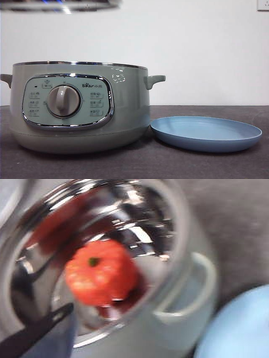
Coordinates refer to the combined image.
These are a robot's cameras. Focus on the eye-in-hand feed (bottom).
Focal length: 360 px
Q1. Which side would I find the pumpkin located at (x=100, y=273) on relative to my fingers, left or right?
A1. left

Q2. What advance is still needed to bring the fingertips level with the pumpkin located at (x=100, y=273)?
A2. about 0.234 m

